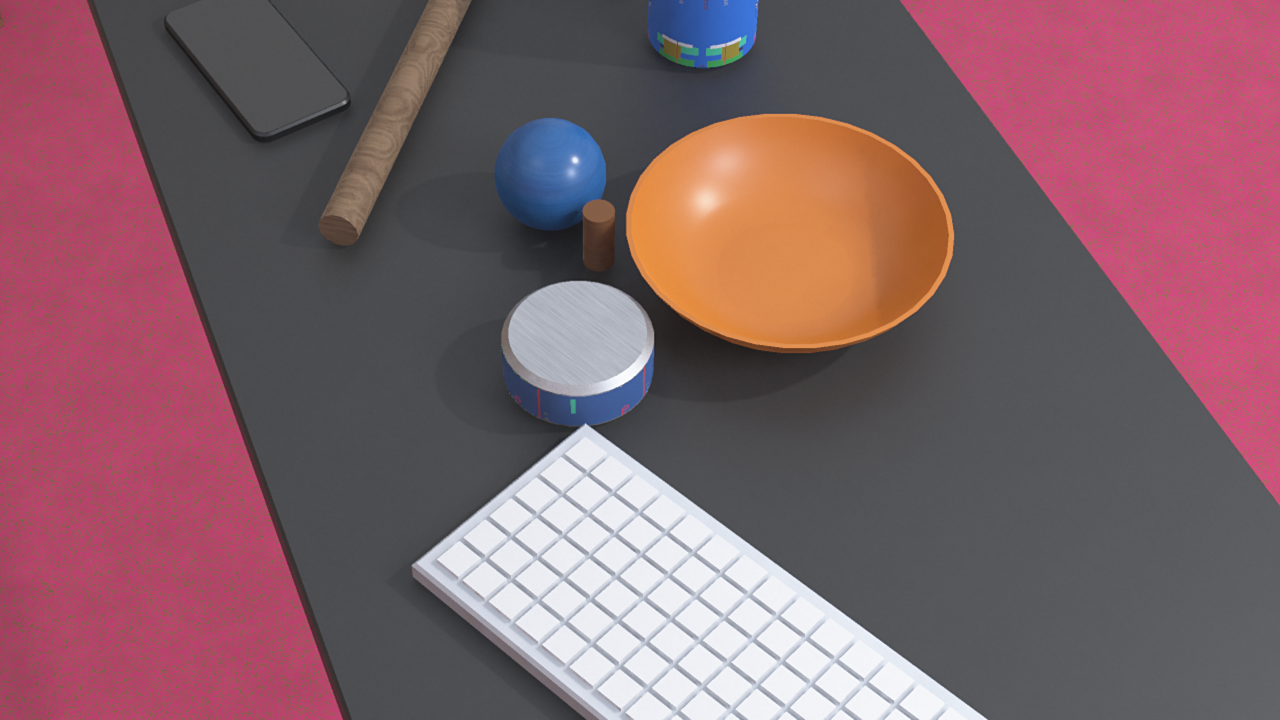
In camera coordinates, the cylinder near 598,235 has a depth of 1197 millimeters.
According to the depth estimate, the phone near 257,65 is 1323 millimeters from the camera.
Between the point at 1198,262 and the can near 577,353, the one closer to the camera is the can near 577,353.
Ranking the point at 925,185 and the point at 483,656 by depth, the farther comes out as the point at 925,185.
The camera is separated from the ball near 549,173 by 1192 millimeters.
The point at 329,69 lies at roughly 1324 millimeters from the camera.
